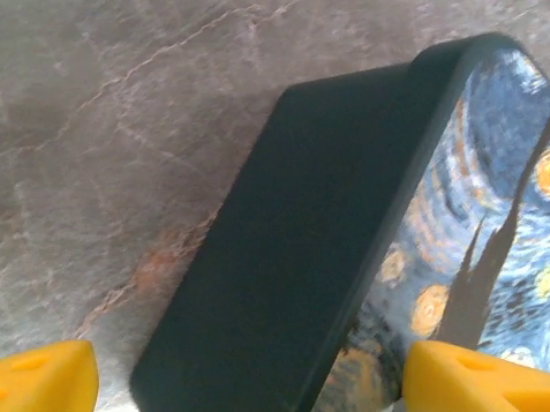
Q: Find the box. Give the pixel, then the depth in inches. It may not be in the frame, in which case answer "absent".
A: (307, 262), 3.9 inches
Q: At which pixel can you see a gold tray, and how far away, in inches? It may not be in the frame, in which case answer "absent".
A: absent
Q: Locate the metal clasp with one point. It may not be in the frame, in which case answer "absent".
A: absent
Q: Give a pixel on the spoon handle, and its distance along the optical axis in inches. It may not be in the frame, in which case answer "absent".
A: absent
